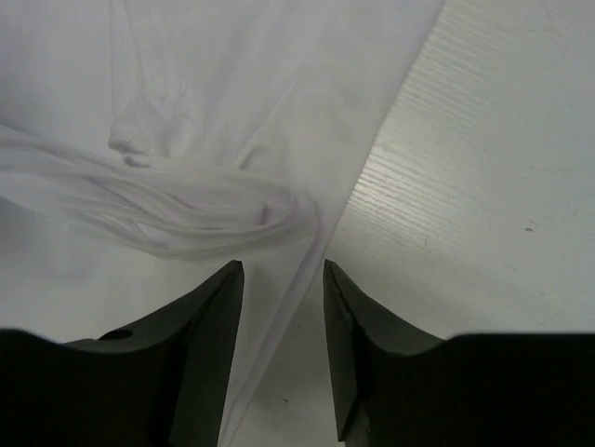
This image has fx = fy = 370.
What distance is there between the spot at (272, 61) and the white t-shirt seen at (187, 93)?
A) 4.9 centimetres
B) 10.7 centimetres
A

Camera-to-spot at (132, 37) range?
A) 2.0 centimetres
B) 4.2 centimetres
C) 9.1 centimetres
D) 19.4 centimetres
D

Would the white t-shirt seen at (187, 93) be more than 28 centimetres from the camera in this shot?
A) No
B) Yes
A

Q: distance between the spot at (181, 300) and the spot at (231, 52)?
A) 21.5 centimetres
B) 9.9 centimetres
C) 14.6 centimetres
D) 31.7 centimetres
C

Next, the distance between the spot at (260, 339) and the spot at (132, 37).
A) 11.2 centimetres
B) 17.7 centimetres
B

